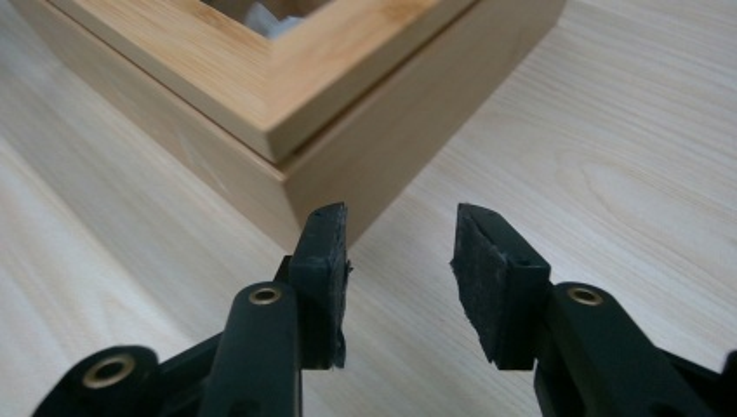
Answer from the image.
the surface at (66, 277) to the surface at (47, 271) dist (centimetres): 1.0
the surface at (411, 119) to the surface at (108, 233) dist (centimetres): 14.9
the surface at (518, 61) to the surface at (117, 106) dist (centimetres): 23.2
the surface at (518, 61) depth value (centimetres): 22.3
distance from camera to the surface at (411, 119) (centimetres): 14.3
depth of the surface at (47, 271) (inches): 6.6
